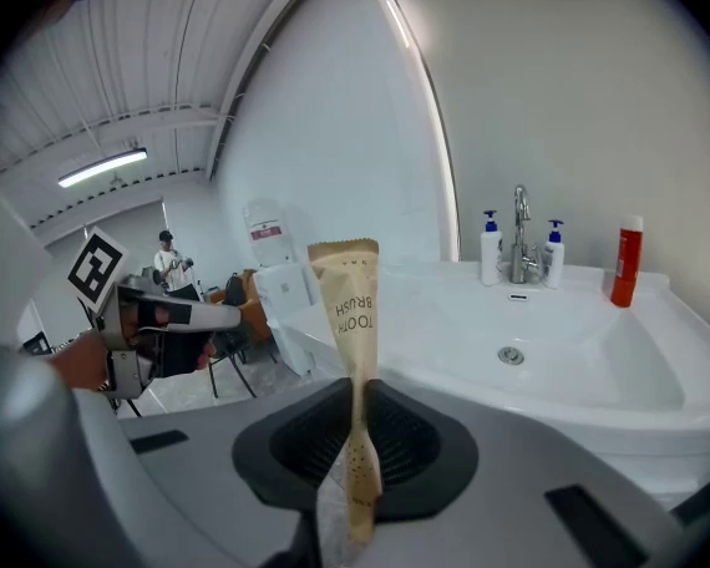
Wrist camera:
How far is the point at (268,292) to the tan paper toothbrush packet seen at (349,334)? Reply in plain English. Roughly 124.3 centimetres.
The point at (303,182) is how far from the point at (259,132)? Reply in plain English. Around 82.4 centimetres.
